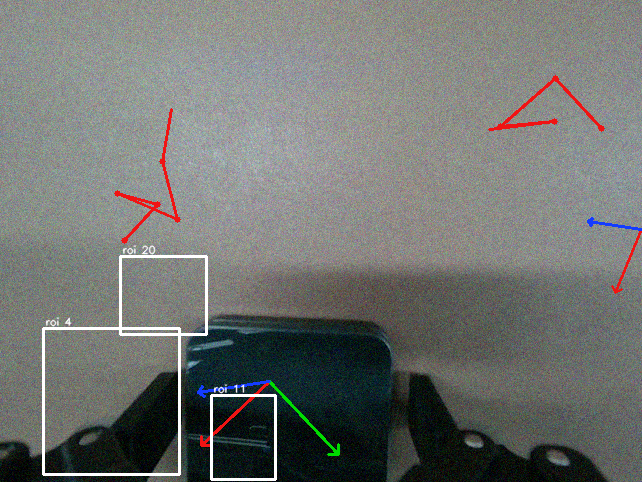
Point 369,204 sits 0.15 metres from the camera.
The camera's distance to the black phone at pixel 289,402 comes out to 0.14 metres.
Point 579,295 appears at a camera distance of 0.14 metres.
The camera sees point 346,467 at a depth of 0.14 metres.
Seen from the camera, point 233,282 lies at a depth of 0.15 metres.
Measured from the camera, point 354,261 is 0.15 metres away.
